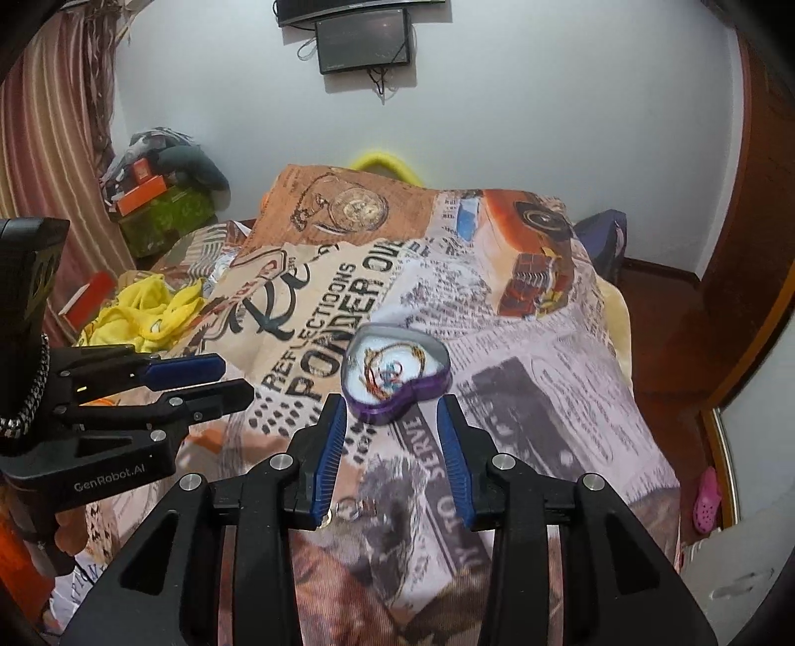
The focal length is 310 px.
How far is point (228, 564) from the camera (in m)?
0.15
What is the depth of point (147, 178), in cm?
101.5
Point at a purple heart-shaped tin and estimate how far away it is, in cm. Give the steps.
Position in the image: (437, 386)
Endpoints: (340, 374), (451, 374)
Size in the image = 451 - 340 = 111 px
Real size: about 10.0 cm
Distance = focal length * real size / size in the image = 310 * 10.0 / 111 = 27.9 cm
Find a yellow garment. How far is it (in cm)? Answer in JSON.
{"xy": [144, 308], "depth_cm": 53.7}
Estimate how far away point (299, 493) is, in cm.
6.8
